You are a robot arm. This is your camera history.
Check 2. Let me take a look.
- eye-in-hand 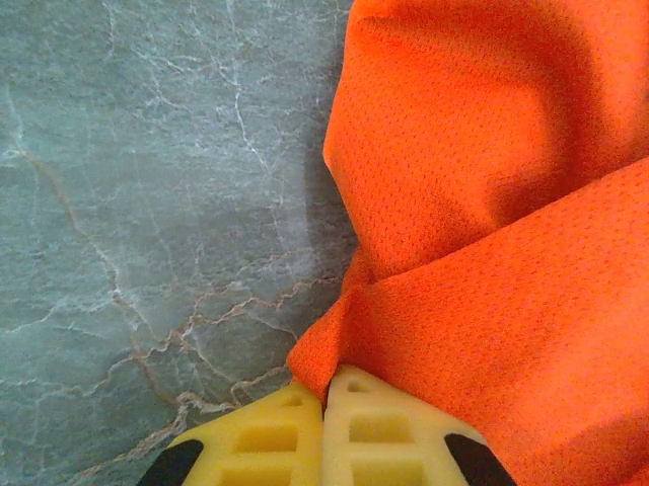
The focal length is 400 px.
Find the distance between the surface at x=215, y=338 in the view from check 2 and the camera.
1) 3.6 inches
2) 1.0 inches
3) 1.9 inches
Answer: 1)
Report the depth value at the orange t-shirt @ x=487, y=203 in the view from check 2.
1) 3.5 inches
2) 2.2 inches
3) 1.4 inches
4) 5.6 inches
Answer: 1)
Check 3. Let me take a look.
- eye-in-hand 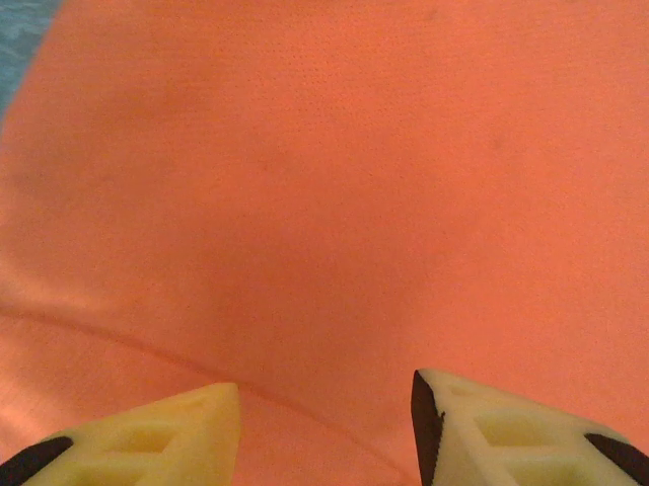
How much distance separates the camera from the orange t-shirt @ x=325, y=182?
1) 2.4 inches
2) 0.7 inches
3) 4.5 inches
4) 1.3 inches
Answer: 3)
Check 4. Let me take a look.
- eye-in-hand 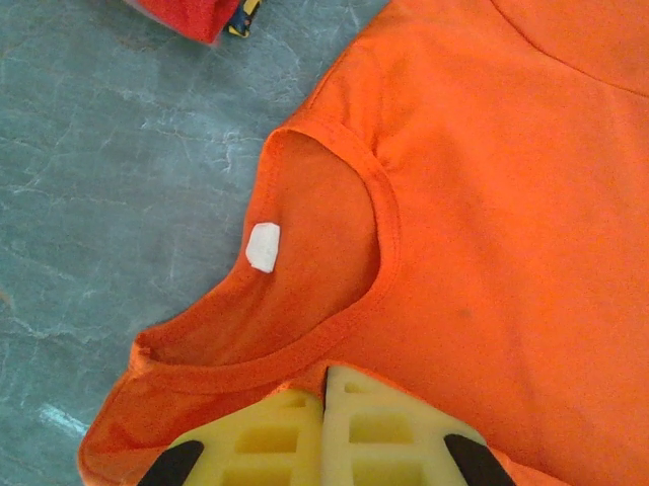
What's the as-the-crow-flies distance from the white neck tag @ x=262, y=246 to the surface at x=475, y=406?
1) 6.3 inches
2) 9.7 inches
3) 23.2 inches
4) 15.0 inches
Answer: 1)
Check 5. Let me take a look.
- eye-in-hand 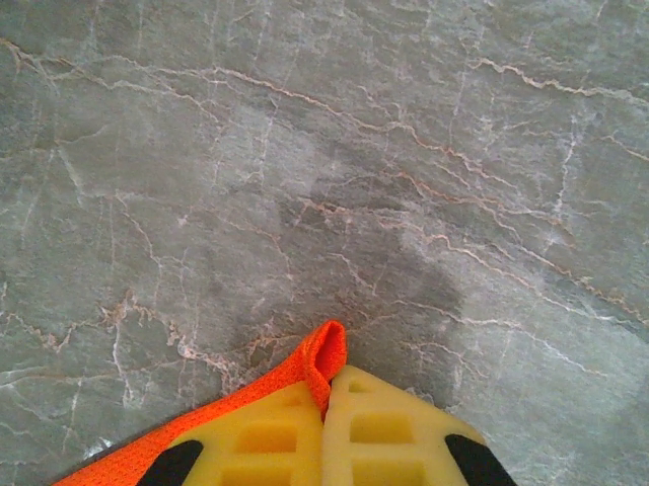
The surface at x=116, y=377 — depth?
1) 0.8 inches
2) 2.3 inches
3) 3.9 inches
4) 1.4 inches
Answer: 3)
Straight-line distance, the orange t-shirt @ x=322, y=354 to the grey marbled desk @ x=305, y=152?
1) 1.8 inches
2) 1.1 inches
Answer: 1)
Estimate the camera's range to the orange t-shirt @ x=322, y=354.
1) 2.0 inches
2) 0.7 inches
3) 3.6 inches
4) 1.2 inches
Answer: 3)
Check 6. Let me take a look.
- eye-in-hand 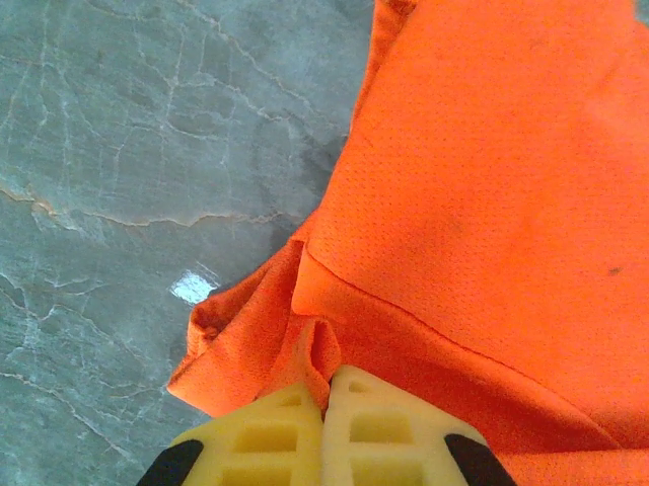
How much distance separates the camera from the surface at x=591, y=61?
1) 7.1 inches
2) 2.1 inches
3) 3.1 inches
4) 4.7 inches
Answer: 4)
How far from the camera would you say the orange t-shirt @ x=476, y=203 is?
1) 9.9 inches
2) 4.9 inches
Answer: 2)
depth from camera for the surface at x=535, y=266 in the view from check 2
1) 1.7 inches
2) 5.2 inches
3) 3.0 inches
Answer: 3)
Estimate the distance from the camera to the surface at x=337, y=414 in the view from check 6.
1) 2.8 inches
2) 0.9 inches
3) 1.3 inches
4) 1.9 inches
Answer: 1)
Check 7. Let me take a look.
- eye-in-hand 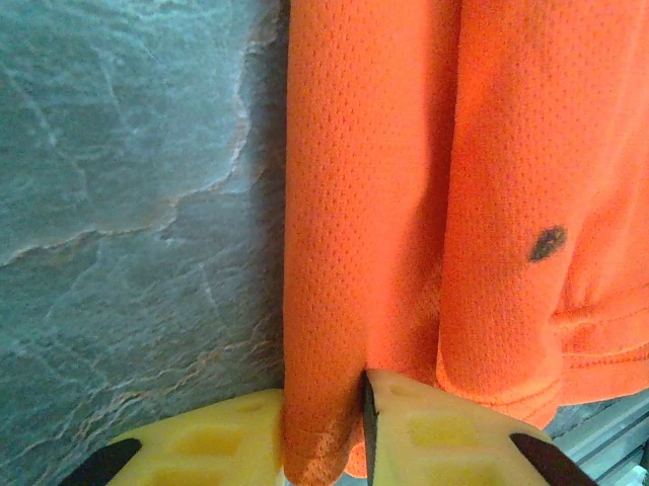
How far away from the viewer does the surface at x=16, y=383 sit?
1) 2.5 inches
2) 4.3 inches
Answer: 1)
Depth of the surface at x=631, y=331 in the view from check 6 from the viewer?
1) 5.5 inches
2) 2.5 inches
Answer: 1)
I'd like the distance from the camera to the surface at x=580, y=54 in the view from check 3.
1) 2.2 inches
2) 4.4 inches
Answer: 2)
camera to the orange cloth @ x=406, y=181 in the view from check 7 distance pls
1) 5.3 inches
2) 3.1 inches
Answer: 2)
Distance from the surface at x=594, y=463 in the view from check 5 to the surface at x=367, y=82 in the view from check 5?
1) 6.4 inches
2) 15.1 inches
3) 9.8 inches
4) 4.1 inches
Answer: 4)
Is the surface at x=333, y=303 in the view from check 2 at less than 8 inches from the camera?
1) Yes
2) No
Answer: 1)
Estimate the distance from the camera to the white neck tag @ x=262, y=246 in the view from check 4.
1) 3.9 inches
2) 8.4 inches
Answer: 2)
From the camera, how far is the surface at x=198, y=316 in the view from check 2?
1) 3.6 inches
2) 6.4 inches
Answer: 1)
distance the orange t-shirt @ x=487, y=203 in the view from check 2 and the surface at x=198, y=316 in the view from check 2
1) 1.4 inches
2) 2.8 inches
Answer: 2)
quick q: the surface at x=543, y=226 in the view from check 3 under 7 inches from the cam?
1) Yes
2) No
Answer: 1)
